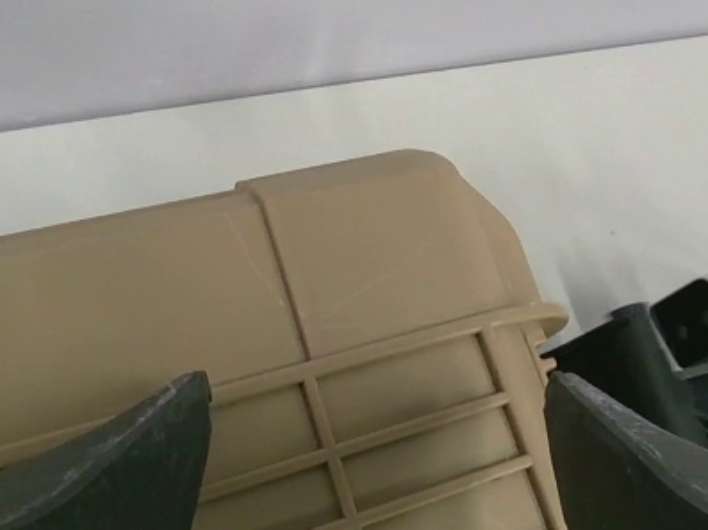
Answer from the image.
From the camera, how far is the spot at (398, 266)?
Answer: 18.1 cm
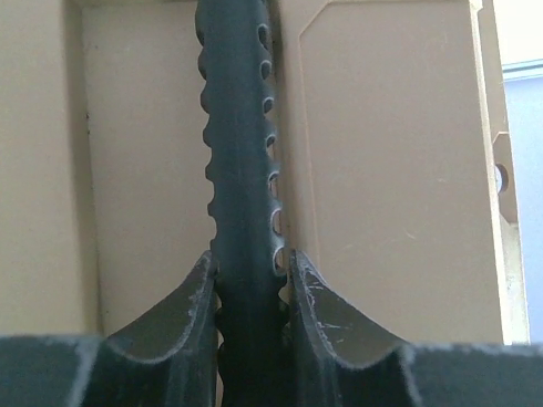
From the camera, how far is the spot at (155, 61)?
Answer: 16.5 cm
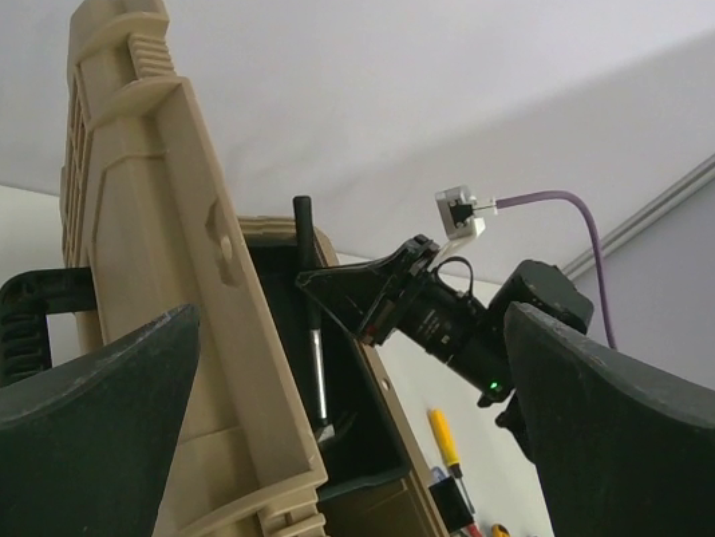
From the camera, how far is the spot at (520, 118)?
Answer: 73.9 cm
